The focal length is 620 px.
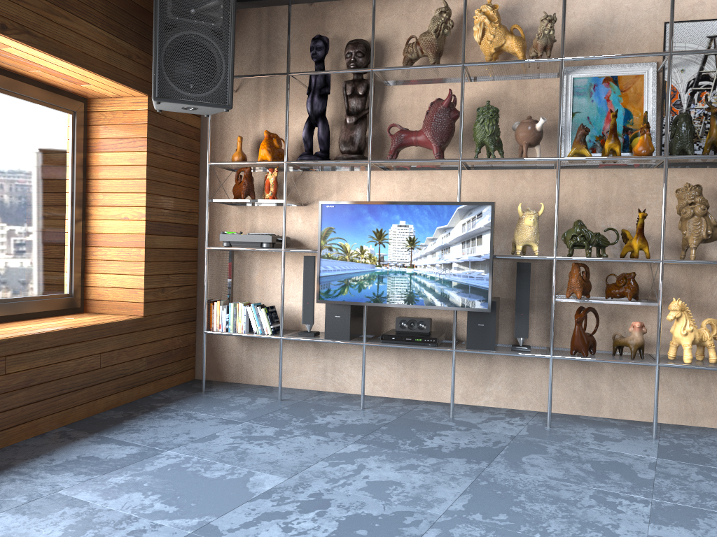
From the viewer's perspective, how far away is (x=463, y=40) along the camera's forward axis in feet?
12.1

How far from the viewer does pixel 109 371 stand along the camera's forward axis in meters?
3.72

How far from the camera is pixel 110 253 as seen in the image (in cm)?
408

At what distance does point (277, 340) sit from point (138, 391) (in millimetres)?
993

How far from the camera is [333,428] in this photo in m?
3.46

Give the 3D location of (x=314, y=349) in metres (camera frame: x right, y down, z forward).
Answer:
(-0.31, 0.58, 4.40)

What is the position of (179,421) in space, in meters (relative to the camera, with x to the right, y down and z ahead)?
(-1.02, 0.88, 3.52)

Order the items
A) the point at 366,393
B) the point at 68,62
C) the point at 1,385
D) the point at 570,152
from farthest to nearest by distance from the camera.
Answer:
the point at 366,393, the point at 570,152, the point at 68,62, the point at 1,385

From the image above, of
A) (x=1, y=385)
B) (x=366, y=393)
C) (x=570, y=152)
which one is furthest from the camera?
(x=366, y=393)

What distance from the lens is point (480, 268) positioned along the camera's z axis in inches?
141

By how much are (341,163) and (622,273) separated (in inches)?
73.8

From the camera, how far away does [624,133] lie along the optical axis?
3.75 meters

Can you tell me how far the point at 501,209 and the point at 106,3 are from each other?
2.68 metres

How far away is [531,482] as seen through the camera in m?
2.73

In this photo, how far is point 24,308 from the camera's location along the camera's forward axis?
365 centimetres

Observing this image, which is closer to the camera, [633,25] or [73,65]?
[73,65]

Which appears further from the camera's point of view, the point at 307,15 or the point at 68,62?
the point at 307,15

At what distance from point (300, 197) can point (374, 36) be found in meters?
1.20

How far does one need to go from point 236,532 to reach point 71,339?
176cm

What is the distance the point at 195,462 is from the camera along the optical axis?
2.86 meters

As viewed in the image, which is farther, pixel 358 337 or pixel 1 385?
pixel 358 337

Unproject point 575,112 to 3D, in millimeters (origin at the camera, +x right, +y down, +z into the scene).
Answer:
(1342, -957, 3846)

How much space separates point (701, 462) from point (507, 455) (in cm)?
95
